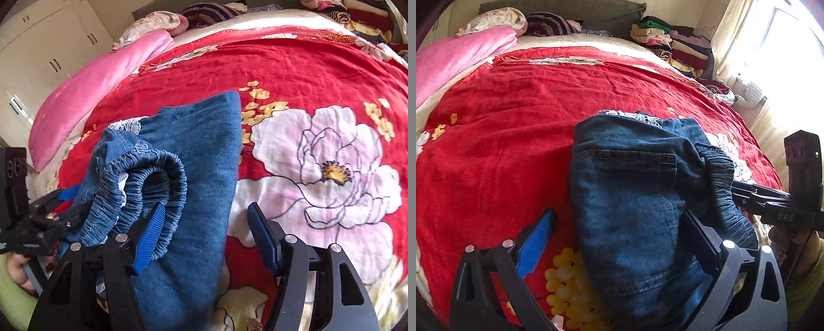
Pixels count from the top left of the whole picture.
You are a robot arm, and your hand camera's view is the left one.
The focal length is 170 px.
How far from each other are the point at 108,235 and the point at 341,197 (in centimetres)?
17.4

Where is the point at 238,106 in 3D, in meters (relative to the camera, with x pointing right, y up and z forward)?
(0.032, 0.055, 0.144)

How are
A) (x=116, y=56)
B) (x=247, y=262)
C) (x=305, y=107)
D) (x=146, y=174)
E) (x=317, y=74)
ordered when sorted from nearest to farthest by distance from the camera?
1. (x=247, y=262)
2. (x=146, y=174)
3. (x=305, y=107)
4. (x=317, y=74)
5. (x=116, y=56)

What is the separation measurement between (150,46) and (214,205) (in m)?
0.937

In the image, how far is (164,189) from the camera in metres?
0.119

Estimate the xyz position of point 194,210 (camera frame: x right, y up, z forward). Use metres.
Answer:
(-0.006, -0.030, 0.110)

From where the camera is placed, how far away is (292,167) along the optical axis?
0.377ft

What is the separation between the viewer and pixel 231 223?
11.3 cm

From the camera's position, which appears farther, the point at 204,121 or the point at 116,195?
the point at 204,121

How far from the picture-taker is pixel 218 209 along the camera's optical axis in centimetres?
10.5

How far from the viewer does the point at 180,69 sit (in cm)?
32.1

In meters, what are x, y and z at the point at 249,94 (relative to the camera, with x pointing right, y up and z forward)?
(0.057, 0.088, 0.187)

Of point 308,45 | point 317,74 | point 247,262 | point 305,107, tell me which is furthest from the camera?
point 308,45

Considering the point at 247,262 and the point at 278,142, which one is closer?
the point at 247,262

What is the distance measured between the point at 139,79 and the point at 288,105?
16.50 inches

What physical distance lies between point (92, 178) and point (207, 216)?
137mm

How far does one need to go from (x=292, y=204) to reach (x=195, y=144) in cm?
8.9

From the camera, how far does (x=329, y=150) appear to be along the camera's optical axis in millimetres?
107

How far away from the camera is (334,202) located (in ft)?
0.292

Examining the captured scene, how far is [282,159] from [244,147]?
34 millimetres

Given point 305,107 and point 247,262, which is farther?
point 305,107

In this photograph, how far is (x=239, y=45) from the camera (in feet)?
1.026

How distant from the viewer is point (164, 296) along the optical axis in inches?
3.40
